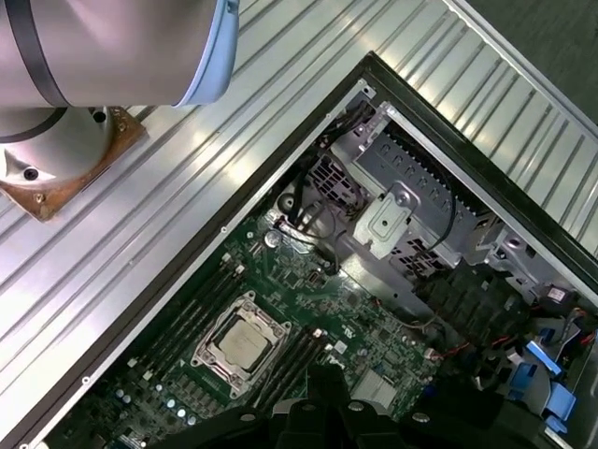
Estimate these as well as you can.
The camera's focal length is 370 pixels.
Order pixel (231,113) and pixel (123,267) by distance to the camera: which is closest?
pixel (123,267)
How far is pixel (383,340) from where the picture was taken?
~45.5 centimeters
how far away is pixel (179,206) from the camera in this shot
~44.9 centimeters
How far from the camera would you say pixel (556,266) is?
~35.2 centimeters
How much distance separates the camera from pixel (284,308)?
~43.4 centimeters
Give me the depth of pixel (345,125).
~37.8 centimeters
